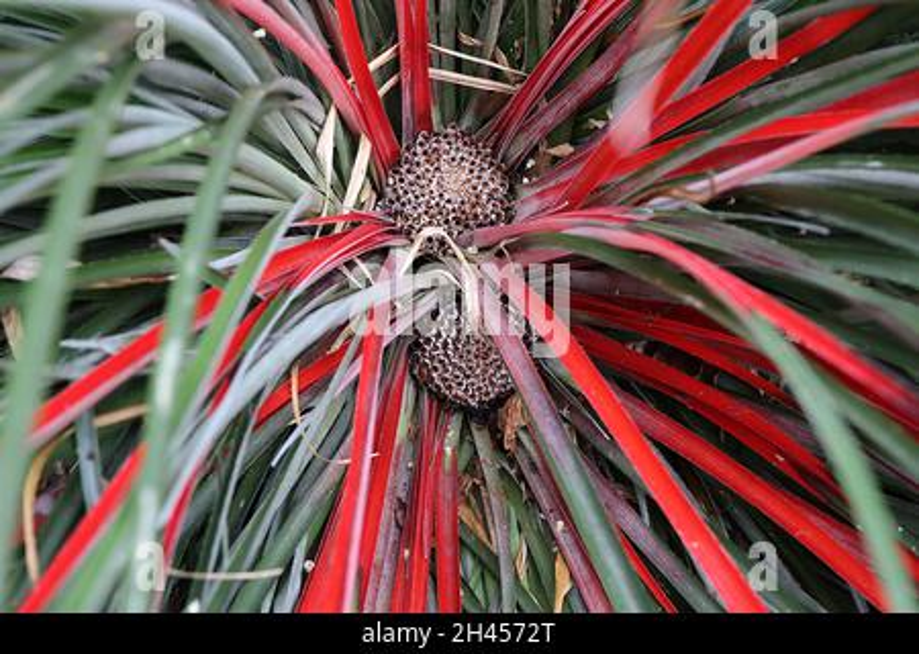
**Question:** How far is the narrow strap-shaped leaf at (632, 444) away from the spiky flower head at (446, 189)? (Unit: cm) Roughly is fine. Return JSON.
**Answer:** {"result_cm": 29}

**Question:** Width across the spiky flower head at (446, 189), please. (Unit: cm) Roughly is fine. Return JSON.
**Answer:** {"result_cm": 9}

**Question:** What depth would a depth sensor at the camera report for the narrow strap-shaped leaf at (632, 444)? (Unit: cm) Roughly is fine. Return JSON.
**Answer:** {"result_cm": 99}

